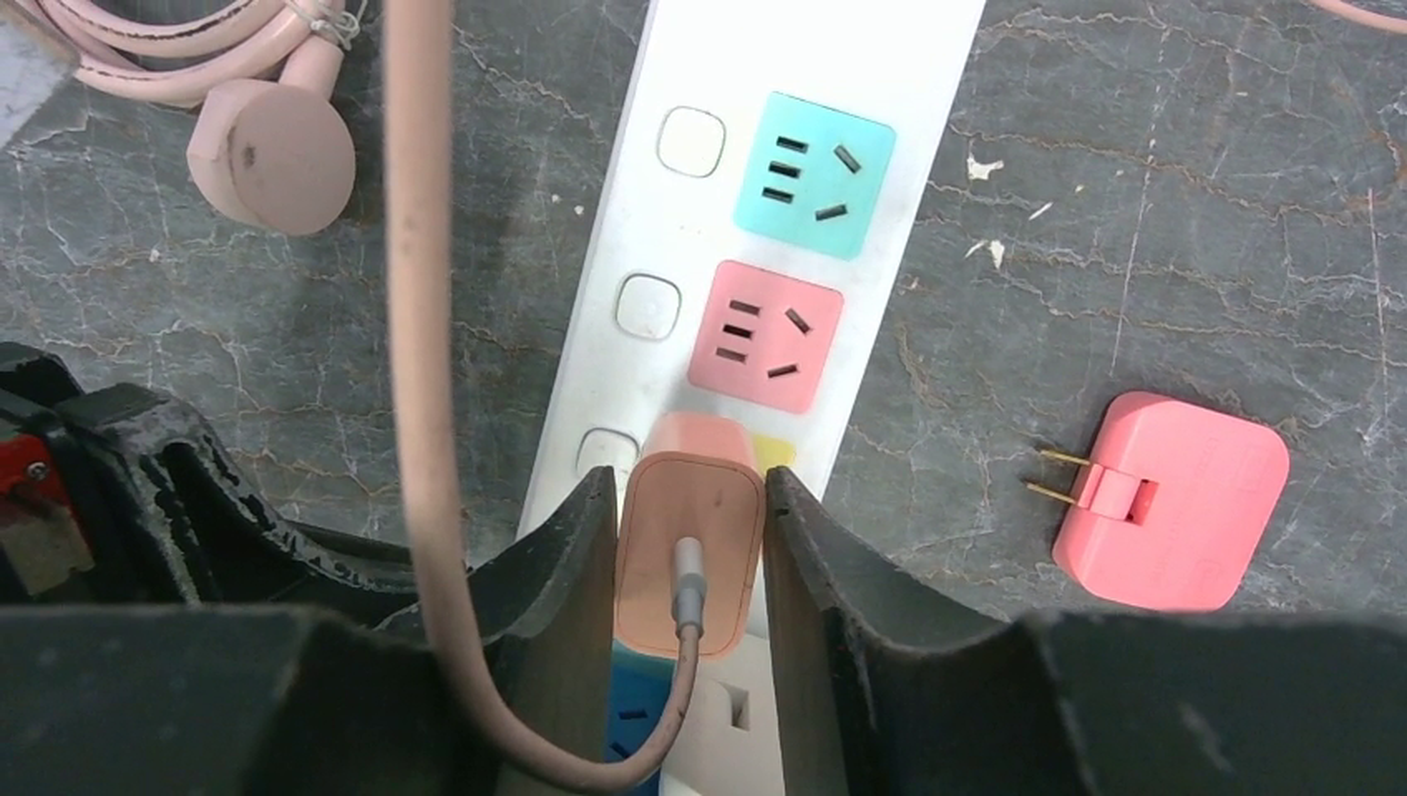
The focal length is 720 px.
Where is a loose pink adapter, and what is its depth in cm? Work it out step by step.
Position in the image: (1178, 498)
Edges: (1076, 480), (1261, 534)
Size in pixels = √((1261 - 1076)² + (534 - 480)²) = 193 px
Actual size ≈ 6.0 cm
Depth = focal length × actual size / size in pixels = 720 × 6.0 / 193 = 22.4 cm
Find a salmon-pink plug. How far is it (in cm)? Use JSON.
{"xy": [687, 531], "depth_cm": 14.1}
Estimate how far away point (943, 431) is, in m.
0.226
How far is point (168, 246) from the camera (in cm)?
20.3
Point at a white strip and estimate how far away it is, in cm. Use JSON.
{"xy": [729, 42], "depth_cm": 17.1}
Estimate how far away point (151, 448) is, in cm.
8.9
